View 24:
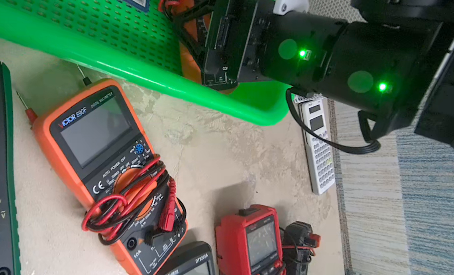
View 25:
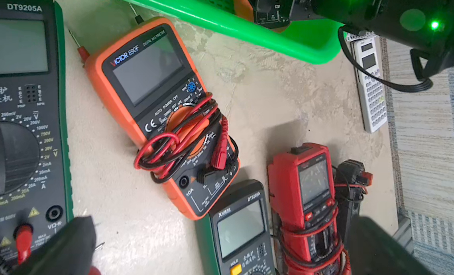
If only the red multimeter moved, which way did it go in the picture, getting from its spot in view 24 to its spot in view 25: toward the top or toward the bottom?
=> toward the top
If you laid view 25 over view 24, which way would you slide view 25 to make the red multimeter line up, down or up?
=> down
